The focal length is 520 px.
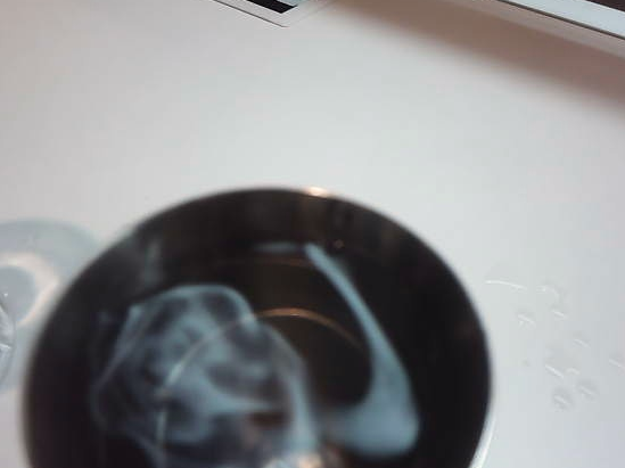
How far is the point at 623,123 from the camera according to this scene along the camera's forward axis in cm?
30.4

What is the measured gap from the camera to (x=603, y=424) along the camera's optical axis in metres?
0.172

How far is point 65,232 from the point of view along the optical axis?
0.745 ft

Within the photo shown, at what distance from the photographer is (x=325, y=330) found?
0.612 feet

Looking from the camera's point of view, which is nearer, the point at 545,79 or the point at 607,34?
the point at 545,79

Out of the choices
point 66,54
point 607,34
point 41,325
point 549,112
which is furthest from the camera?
point 607,34

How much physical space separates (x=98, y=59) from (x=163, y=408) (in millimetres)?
247

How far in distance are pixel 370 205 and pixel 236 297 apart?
8.6 centimetres

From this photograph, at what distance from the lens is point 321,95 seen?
0.313 meters

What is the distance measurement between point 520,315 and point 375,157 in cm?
11.2

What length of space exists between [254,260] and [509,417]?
10.8 cm

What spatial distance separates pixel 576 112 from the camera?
31.1 centimetres

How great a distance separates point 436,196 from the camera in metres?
0.252

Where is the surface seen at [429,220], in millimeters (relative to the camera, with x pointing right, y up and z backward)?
(55, 6, -240)

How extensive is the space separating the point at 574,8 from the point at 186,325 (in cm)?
38.6

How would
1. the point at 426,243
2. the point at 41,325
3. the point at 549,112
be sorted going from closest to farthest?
the point at 41,325, the point at 426,243, the point at 549,112

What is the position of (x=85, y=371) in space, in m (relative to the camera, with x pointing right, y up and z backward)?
(-0.075, -0.045, -0.174)

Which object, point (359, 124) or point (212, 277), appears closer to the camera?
point (212, 277)

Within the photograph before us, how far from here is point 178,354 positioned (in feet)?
0.591

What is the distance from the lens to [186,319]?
0.616 feet

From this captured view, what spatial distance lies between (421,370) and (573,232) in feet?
0.369

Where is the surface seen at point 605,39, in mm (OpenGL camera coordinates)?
(219, 146, -384)

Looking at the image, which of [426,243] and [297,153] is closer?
[426,243]
